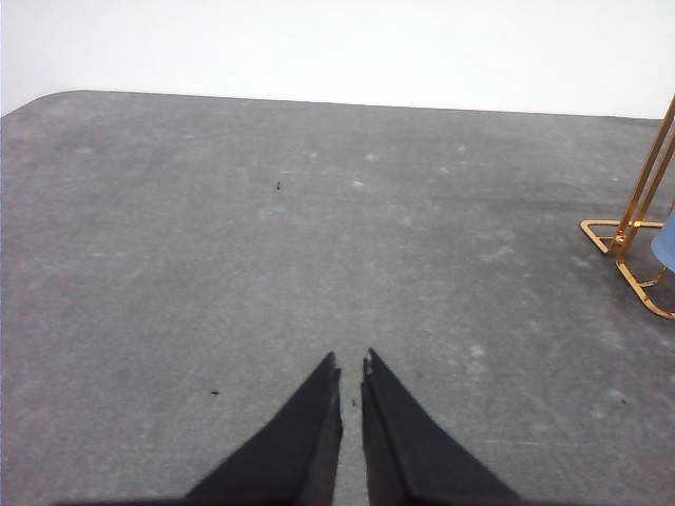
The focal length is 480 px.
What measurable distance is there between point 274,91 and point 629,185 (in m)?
0.468

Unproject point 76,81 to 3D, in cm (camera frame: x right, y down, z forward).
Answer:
(-38.6, -24.0, 67.7)

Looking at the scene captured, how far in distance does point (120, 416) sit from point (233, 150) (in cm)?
35.1

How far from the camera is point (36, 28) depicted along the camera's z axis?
0.638 m

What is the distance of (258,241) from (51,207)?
7.20 inches

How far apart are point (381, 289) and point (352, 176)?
186 mm

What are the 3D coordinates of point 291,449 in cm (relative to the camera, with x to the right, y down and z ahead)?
(-1.0, 3.3, 8.1)

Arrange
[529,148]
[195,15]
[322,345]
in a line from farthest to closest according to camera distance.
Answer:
[195,15] > [529,148] > [322,345]

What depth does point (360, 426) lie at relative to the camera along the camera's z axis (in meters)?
0.239

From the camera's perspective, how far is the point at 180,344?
280mm

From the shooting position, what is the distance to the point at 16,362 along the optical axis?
0.858ft

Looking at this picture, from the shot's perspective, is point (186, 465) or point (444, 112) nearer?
point (186, 465)

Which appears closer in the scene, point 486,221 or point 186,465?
point 186,465

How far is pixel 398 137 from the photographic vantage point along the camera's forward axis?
1.953 feet

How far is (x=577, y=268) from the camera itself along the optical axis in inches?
14.63

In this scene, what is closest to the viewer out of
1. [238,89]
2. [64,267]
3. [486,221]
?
[64,267]

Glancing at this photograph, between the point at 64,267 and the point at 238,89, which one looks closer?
the point at 64,267

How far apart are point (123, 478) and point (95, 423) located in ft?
0.121

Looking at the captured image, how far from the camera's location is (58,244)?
358 millimetres

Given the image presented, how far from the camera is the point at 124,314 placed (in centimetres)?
29.8

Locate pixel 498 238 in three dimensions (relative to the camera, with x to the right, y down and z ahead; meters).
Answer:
(0.123, -0.011, 0.401)

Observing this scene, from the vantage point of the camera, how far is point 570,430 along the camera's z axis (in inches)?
9.66

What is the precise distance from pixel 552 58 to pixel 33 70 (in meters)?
0.719
